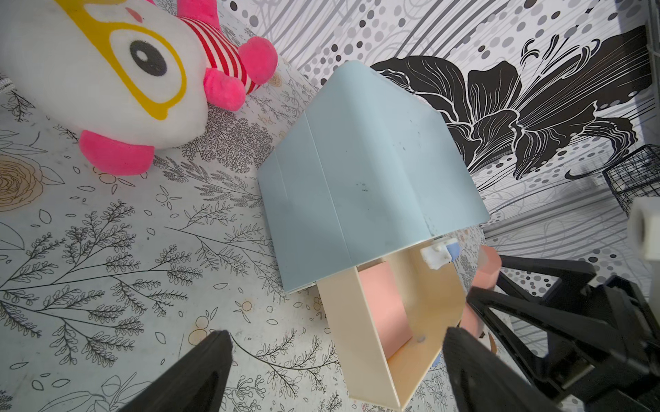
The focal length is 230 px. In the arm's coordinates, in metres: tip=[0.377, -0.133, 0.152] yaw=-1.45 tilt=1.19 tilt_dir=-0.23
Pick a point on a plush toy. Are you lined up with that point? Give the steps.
Plush toy: pixel (124, 69)
Spot straight below the gripper: (218, 354)
Offset right in the picture ≈ -0.122 m
Offset up in the picture ≈ 0.144 m
Picture right, in the arm's axes = (cos(yaw), sin(yaw)) = (cos(-1.45), sin(-1.45)) = (0.121, -0.993)
Picture up, in the arm's axes = (-sin(yaw), cos(yaw)) = (0.993, 0.121)
Move = offset right × picture right + offset up × picture up = -0.122 × (0.121, -0.993) + 0.144 × (0.993, 0.121) = (0.128, 0.139) m
Target = tip + move = (0.377, -0.133) + (0.128, 0.139) = (0.505, 0.006) m
Distance to move = √(0.128² + 0.139²) = 0.189 m
Lined up (within 0.02 m)? 0.189 ≥ 0.02, so no
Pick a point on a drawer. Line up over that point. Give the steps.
Drawer: pixel (383, 381)
Spot straight below the gripper: (218, 354)
Offset right in the picture ≈ 0.082 m
Offset up in the picture ≈ -0.016 m
Picture right, in the arm's axes = (cos(yaw), sin(yaw)) = (cos(-1.45), sin(-1.45)) = (0.121, -0.993)
Picture up, in the arm's axes = (-sin(yaw), cos(yaw)) = (0.993, 0.121)
Move = offset right × picture right + offset up × picture up = 0.082 × (0.121, -0.993) + (-0.016) × (0.993, 0.121) = (-0.006, -0.083) m
Target = tip + move = (0.377, -0.133) + (-0.006, -0.083) = (0.371, -0.216) m
Distance to move = √((-0.006)² + (-0.083)²) = 0.083 m
Lined up already (within 0.02 m)? 0.083 ≥ 0.02, so no
